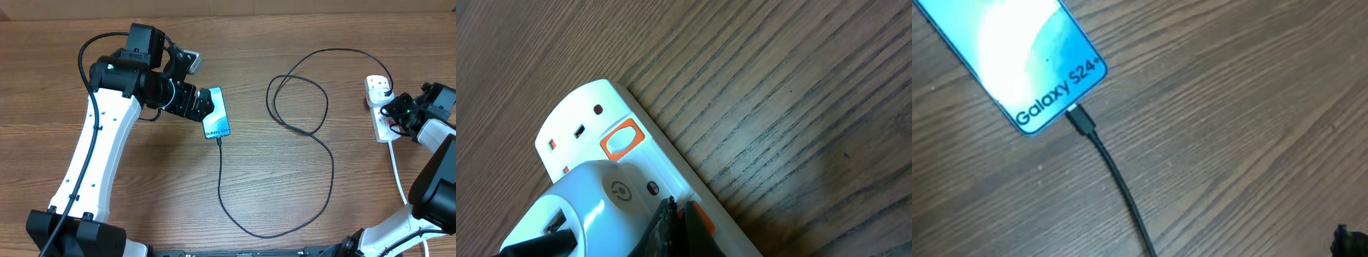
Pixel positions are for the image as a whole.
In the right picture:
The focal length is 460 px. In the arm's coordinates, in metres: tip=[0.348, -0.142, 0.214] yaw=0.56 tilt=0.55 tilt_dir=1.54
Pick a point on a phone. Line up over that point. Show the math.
Phone: at (988, 3)
Where the gripper would land: (1012, 134)
Offset right in the image ≈ -0.018 m
Offset up in the image ≈ 0.086 m
Image right, in the arm's axes = (cos(yaw), sin(yaw)) = (cos(0.56), sin(0.56)) = (0.847, 0.531)
Image up, in the arm's axes = (-sin(yaw), cos(yaw)) = (-0.531, 0.847)
Move = offset right × image right + offset up × image up = -0.018 × (0.847, 0.531) + 0.086 × (-0.531, 0.847) = (-0.061, 0.063) m
Goal = tip + move = (0.348, -0.142) + (-0.061, 0.063) = (0.287, -0.079) m
Distance to move = √((-0.061)² + 0.063²) = 0.088 m
Lined up before moving (within 0.02 m)? 0.088 ≥ 0.02, so no
